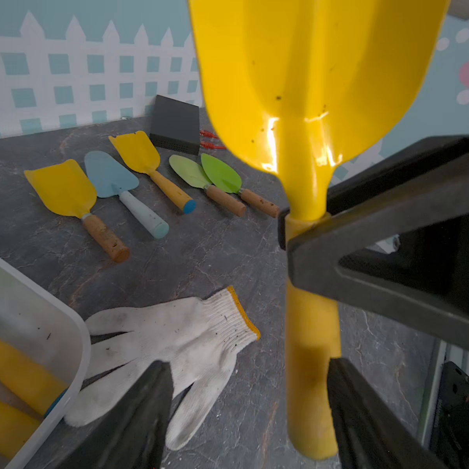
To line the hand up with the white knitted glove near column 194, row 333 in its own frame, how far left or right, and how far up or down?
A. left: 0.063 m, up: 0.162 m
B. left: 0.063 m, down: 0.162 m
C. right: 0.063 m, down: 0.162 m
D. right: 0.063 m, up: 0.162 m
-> B
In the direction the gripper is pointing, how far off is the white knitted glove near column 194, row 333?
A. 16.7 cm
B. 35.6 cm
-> A
